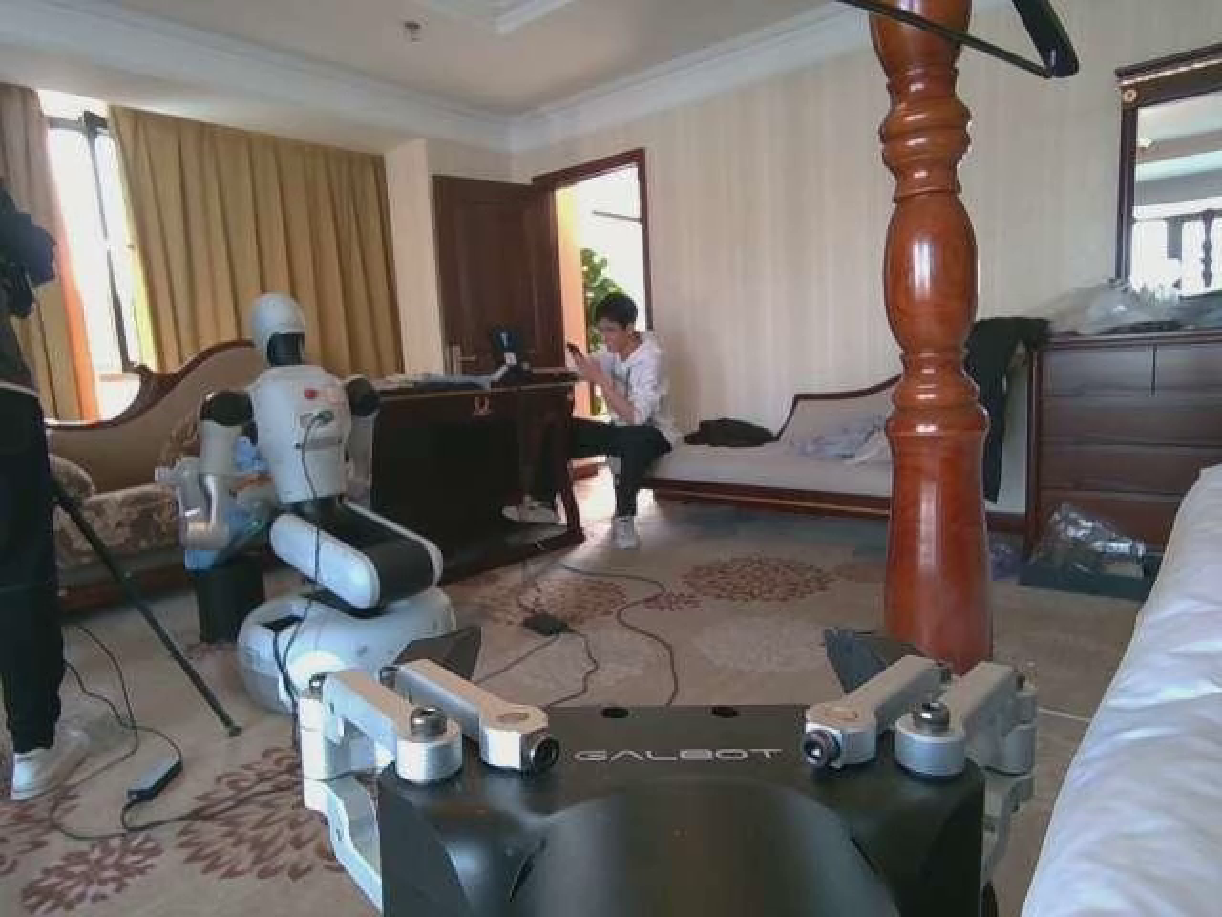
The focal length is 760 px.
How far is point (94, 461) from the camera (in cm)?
334.9
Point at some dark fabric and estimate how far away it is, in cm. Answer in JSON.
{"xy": [31, 640], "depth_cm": 158.6}
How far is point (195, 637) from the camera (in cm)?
251.7
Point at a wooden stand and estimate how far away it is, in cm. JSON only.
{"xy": [936, 428], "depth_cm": 66.6}
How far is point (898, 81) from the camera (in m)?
0.64
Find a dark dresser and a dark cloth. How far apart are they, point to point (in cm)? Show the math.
Dark dresser: pixel (1127, 405), depth: about 270.9 cm
Dark cloth: pixel (736, 434), depth: about 409.3 cm
Gap in the image plane: about 120.1 cm
Depth gap = 409.3 - 270.9 = 138.4 cm
Distance = sqrt(gap in the image plane^2 + depth gap^2) = sqrt(120.1^2 + 138.4^2) = 183.2 cm
